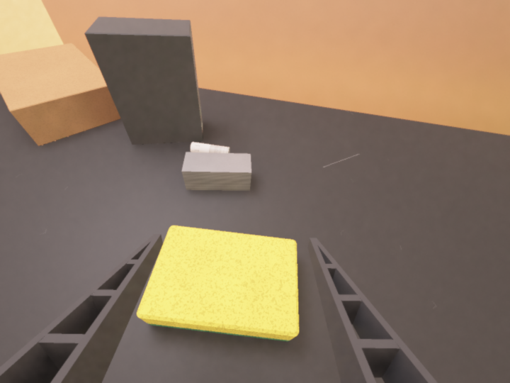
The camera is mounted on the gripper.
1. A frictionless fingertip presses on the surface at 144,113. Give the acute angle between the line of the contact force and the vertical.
90 degrees.
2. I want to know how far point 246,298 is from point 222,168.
136 mm.
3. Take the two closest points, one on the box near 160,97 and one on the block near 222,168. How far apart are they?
57 mm.
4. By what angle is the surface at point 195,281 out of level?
0 degrees.
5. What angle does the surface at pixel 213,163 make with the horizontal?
0 degrees.
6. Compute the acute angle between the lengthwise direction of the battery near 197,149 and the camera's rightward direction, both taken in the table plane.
7 degrees.
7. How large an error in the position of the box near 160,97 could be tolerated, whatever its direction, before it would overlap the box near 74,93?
24 mm.
